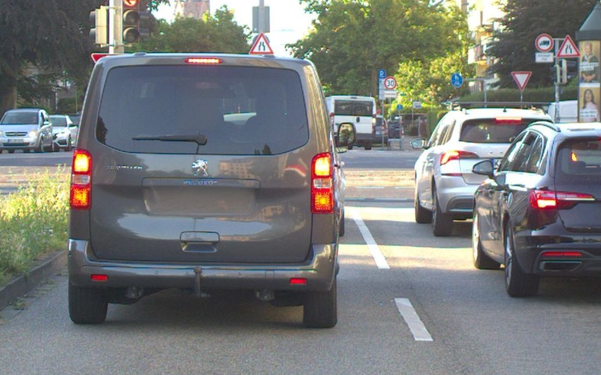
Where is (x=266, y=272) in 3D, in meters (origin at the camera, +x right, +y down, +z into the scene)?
(-0.22, 0.56, 13.31)

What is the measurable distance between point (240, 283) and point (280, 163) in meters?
0.82

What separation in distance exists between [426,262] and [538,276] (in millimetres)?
4135

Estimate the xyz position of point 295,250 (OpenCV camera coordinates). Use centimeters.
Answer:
(-3, 41, 1333)

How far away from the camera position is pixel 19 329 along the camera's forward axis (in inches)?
544

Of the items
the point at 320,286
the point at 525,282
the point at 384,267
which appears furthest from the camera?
the point at 384,267

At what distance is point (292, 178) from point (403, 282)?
4.94 meters

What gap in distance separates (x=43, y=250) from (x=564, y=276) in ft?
16.5

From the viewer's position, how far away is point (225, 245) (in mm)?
13334

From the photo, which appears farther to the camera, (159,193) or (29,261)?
(29,261)

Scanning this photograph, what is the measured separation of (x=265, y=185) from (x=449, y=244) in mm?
10113

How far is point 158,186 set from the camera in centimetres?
1332

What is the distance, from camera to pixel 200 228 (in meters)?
13.3

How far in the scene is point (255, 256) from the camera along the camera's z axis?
13343 mm

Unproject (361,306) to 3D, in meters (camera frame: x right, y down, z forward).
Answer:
(0.48, 0.93, 15.97)

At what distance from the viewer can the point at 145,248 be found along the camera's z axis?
13.4m

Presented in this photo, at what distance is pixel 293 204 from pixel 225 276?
0.66 metres

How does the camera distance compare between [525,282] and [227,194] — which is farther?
[525,282]

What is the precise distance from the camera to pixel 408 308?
15.8m

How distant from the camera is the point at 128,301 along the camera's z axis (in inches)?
547

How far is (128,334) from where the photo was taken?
1370cm

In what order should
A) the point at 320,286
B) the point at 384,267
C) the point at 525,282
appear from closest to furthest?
the point at 320,286 → the point at 525,282 → the point at 384,267
